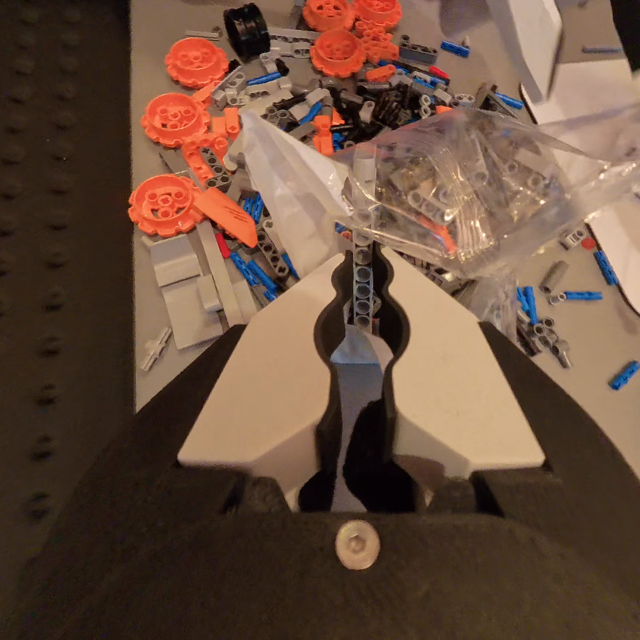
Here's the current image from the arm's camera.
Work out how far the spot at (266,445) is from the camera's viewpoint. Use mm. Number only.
69
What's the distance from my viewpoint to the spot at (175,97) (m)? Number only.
0.234
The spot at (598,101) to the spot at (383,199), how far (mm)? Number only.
277
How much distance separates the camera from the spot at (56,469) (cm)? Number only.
17.3
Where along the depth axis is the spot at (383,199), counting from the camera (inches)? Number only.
4.8
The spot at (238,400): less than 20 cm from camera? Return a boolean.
true
